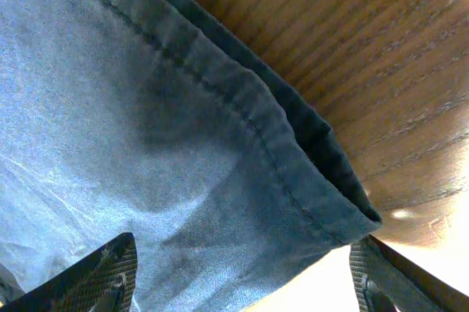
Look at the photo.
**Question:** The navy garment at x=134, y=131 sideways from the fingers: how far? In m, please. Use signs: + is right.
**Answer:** -0.042

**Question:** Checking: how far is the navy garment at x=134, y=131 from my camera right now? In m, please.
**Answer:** 0.114

